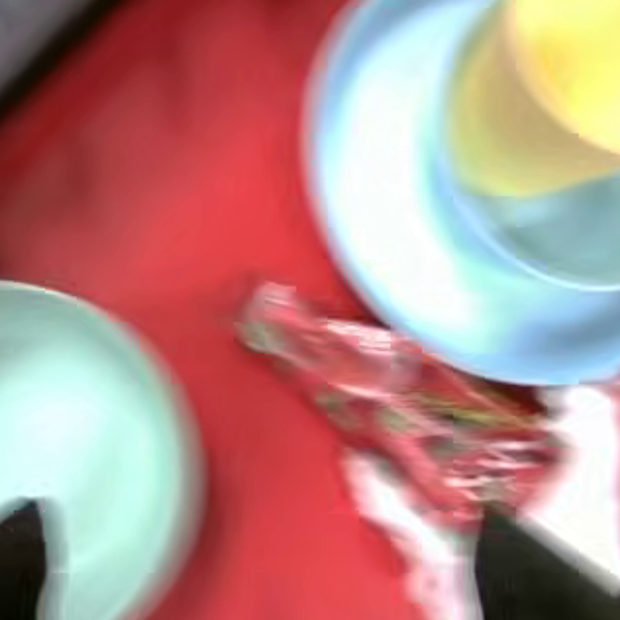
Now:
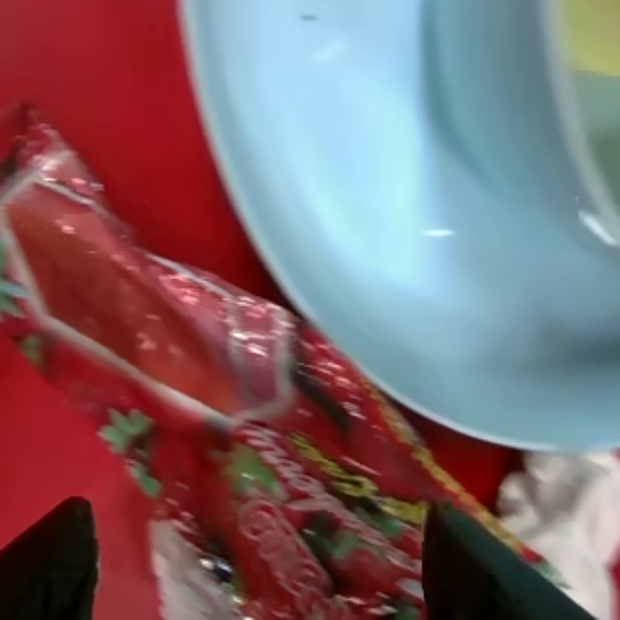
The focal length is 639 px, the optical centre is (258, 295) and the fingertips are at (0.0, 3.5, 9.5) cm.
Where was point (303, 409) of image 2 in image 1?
[410, 379]
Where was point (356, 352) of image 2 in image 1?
[431, 350]
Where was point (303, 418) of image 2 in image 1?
[412, 384]
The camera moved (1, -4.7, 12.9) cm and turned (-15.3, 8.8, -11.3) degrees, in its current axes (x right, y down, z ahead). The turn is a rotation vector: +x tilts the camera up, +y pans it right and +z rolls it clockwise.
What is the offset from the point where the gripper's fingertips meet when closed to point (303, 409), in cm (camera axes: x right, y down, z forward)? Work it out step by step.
Same point in image 1: (410, 379)
Lens distortion: small
Corrected for the turn = (410, 379) rotated by (15.3, -8.8, 11.3) degrees = (307, 226)
Shift in y = 226 - 409 = -183 px
Pixels from centre = 226 - 295 = -69 px
Depth = (focal length * move down - pixels from centre * move ahead) / shift = (639 * (-4.7) - (-69) * 12.9) / (-183) = (-3003.3 - (-890.1)) / (-183) = -2113.2 / (-183) = 11.5 cm
Right of the camera = (x - centre x) * depth / focal length = (303 - 258) * 11.5 / 639 = 0.8 cm
Down from the camera = (y - centre y) * depth / focal length = (409 - 295) * 11.5 / 639 = 2.1 cm
From the fingertips = (right, down, depth) - fingertips = (0.8, 2.1, 11.5) - (0.0, 3.5, 9.5) = (0.8, -1.4, 2.0) cm
Between the fingers? no
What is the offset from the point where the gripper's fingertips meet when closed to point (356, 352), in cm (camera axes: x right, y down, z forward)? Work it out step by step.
Same point in image 1: (431, 350)
Lens distortion: small
Corrected for the turn = (431, 350) rotated by (15.3, -8.8, 11.3) degrees = (333, 202)
Shift in y = 202 - 352 = -150 px
Pixels from centre = 202 - 295 = -93 px
Depth = (focal length * move down - pixels from centre * move ahead) / shift = (639 * (-4.7) - (-93) * 12.9) / (-150) = (-3003.3 - (-1199.7)) / (-150) = -1803.6 / (-150) = 12.0 cm
Right of the camera = (x - centre x) * depth / focal length = (356 - 258) * 12.0 / 639 = 1.8 cm
Down from the camera = (y - centre y) * depth / focal length = (352 - 295) * 12.0 / 639 = 1.1 cm
From the fingertips = (right, down, depth) - fingertips = (1.8, 1.1, 12.0) - (0.0, 3.5, 9.5) = (1.8, -2.4, 2.5) cm
Between the fingers? no
